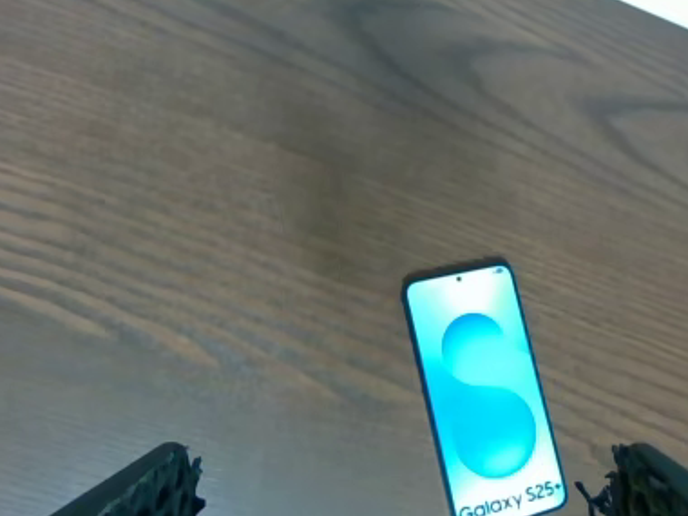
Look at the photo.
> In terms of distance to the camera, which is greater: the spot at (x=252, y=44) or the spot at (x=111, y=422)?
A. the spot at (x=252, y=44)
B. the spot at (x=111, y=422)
A
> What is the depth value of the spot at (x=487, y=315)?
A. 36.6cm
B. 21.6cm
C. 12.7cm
A
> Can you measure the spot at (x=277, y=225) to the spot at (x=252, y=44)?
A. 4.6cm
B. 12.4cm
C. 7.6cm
B
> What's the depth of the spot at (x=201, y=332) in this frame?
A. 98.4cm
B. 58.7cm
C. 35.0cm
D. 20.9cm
C
